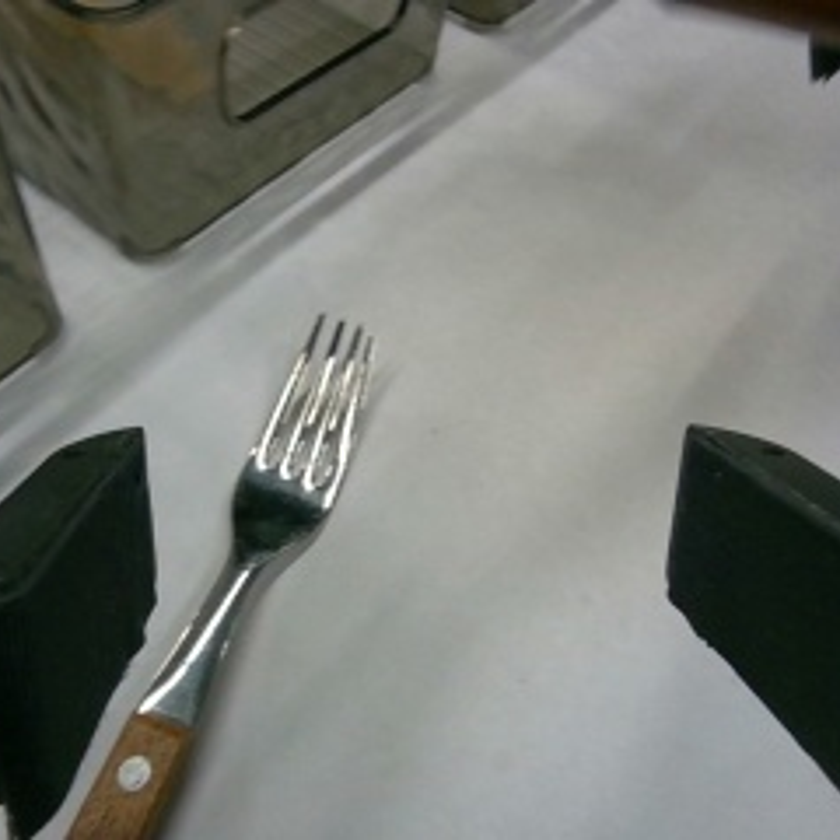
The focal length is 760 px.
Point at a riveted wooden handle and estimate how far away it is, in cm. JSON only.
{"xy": [127, 796], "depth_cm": 14.2}
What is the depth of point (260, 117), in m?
0.222
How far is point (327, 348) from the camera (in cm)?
21.5
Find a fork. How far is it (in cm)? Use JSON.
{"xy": [295, 470], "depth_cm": 19.2}
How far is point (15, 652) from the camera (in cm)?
6.5
